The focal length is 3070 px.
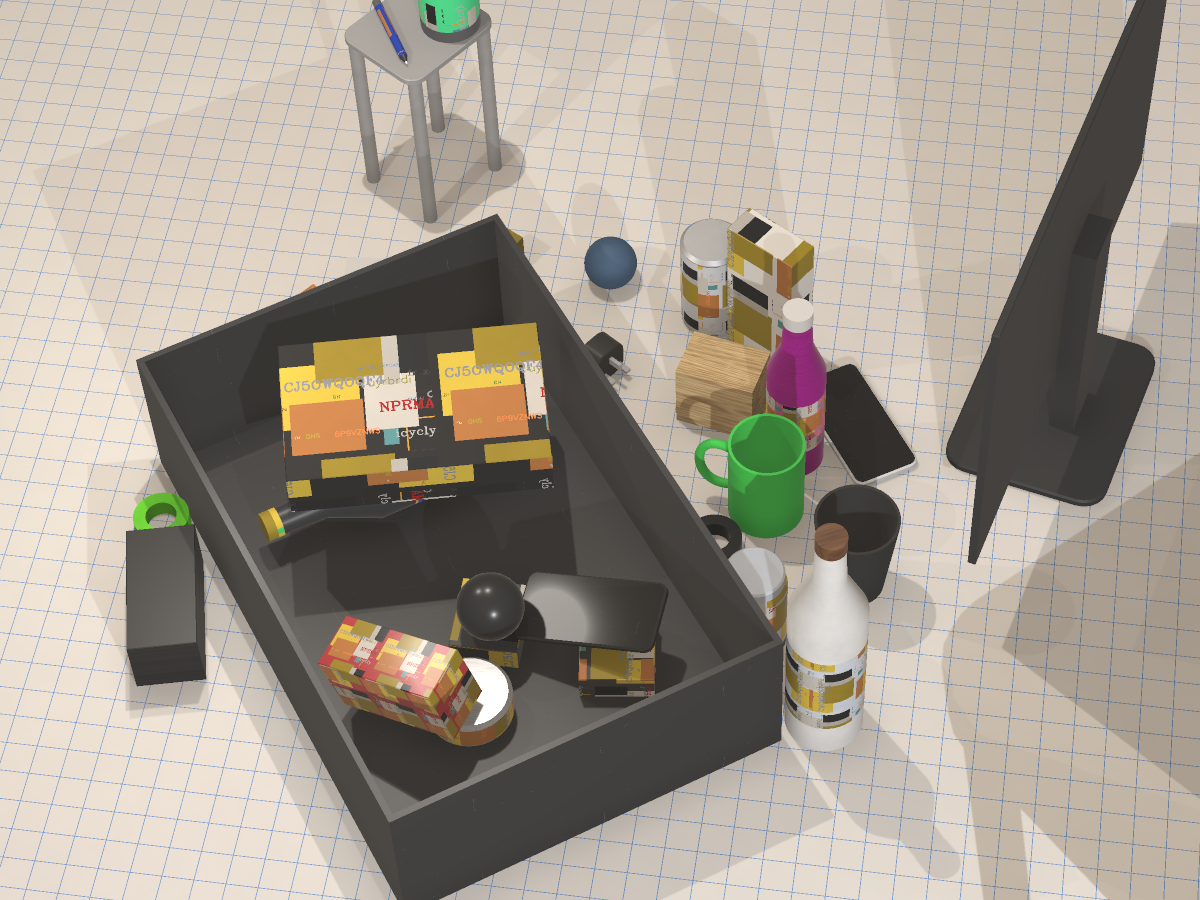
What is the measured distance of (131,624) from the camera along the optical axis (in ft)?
9.789

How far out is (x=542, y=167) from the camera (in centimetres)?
341.7

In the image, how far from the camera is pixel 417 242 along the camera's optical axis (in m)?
3.356

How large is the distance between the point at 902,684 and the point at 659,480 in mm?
311

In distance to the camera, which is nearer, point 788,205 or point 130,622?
point 130,622

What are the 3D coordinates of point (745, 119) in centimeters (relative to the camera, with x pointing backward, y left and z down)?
(-345.0, -16.3, -37.1)

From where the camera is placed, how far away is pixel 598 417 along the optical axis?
3.077m

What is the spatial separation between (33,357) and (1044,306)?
1.095 metres

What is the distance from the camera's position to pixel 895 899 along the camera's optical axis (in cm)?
284.8

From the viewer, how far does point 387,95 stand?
349.2 centimetres

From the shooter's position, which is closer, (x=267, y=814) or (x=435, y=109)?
(x=267, y=814)

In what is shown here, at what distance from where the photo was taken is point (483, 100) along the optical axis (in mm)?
3328

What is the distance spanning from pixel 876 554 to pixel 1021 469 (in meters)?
0.247

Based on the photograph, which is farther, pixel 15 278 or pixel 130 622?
pixel 15 278

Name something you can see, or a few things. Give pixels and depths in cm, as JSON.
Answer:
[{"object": "mug", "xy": [761, 474], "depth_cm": 301.7}, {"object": "phone", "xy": [862, 429], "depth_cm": 317.0}]

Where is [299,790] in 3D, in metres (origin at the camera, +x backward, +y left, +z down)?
(-2.941, 0.288, 0.326)

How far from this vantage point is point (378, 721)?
2.982 m

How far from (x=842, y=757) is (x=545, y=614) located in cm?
32.0
